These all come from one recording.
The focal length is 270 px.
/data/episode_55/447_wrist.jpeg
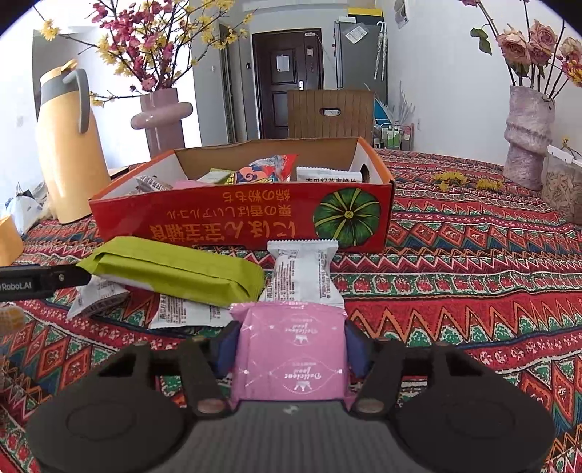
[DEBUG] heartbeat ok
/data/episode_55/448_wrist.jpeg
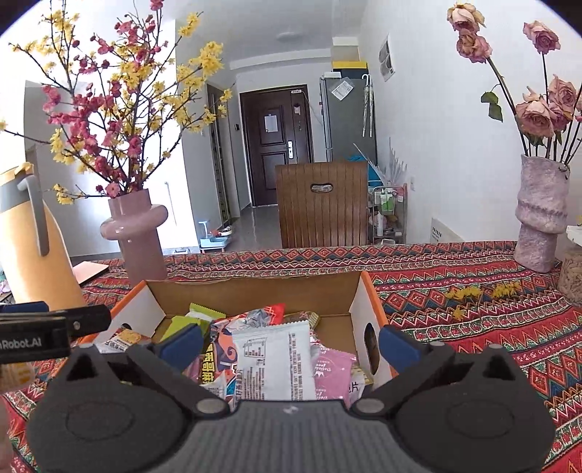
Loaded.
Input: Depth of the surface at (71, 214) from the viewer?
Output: 108.7 inches.
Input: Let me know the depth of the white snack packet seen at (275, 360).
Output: That's 7.9 inches.
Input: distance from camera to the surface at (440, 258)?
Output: Roughly 20.0 inches from the viewpoint.
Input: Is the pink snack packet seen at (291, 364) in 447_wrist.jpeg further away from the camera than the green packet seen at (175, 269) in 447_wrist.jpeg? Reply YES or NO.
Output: NO
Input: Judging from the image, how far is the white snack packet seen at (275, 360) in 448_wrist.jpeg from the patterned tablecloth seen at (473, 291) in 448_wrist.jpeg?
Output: Just about 13.2 inches.
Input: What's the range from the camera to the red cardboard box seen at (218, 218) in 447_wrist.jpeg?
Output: Estimated at 9.4 inches.
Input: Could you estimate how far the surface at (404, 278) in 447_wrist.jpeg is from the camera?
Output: I'd say 8.5 inches.
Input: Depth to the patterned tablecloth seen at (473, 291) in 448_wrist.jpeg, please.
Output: 13.9 inches, roughly.
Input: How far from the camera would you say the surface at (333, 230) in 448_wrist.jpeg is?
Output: I'd say 45.3 inches.
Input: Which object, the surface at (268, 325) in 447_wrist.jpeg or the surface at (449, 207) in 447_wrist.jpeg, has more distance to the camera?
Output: The surface at (449, 207) in 447_wrist.jpeg sits farther back.
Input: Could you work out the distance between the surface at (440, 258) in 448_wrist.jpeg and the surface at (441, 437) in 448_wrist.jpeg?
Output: They're about 21.6 inches apart.
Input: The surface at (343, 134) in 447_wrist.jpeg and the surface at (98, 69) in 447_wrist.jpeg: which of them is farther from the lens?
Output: The surface at (98, 69) in 447_wrist.jpeg, I'd say.
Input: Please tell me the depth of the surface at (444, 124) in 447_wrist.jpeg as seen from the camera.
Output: 46.1 inches, roughly.
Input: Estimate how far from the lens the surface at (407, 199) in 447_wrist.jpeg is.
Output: About 13.8 inches from the camera.
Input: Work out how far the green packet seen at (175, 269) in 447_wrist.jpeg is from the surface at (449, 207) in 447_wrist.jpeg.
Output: About 13.8 inches apart.
